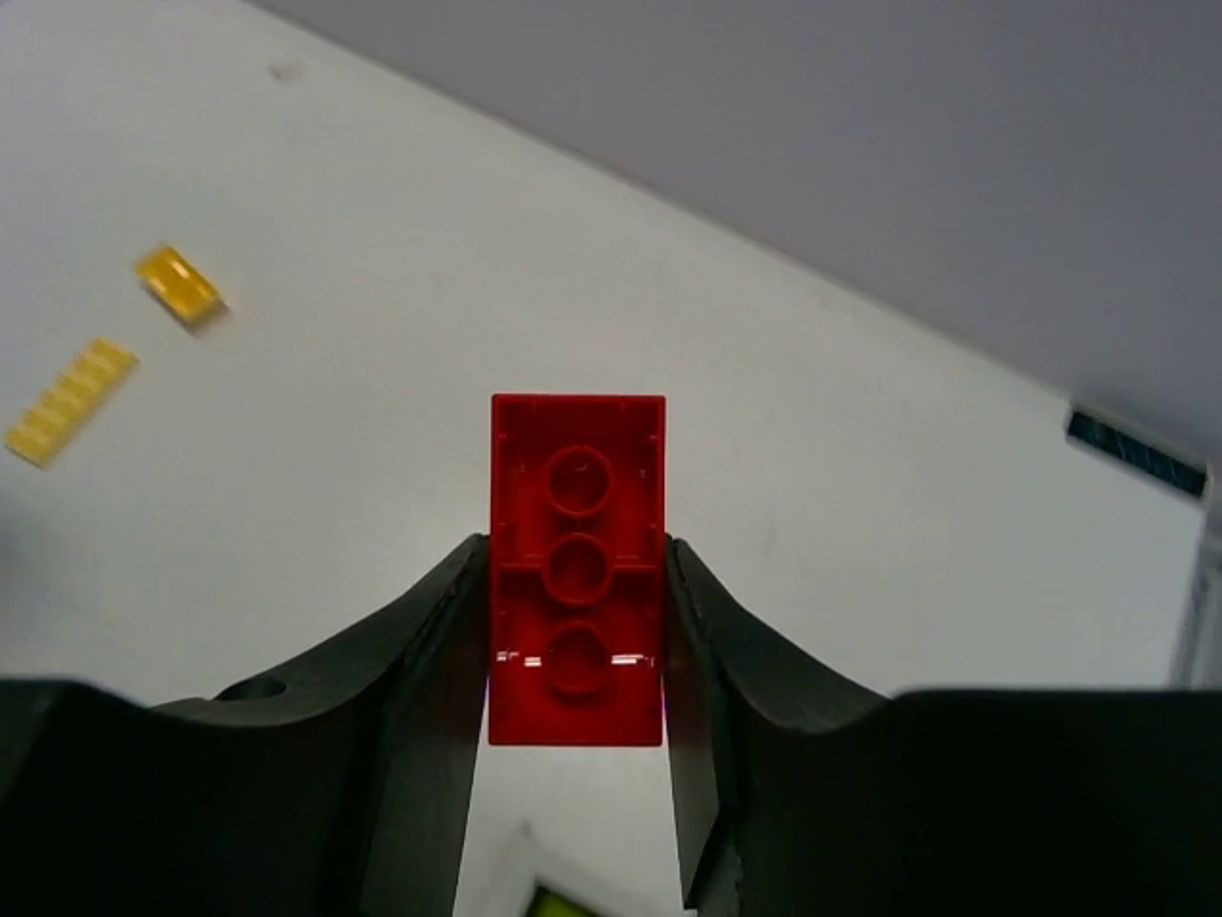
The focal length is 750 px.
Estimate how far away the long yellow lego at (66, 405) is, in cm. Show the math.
True span ~ 9.6 cm
Edge pixels: (19, 456), (120, 348)
Span in pixels = sqrt((120 - 19)**2 + (456 - 348)**2) = 148 px
Depth = focal length * true span / span in pixels = 750 * 9.6 / 148 = 48.6 cm
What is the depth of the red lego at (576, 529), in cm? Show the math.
True span ~ 6.2 cm
Edge pixels: (575, 744), (578, 397)
Span in pixels = sqrt((578 - 575)**2 + (744 - 397)**2) = 347 px
Depth = focal length * true span / span in pixels = 750 * 6.2 / 347 = 13.4 cm
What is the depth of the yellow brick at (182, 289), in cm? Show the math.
True span ~ 6.0 cm
Edge pixels: (149, 256), (211, 318)
Span in pixels = sqrt((211 - 149)**2 + (318 - 256)**2) = 88 px
Depth = focal length * true span / span in pixels = 750 * 6.0 / 88 = 51.1 cm
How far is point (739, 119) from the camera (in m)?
0.524
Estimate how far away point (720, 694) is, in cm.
7.6
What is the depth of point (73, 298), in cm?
55.3
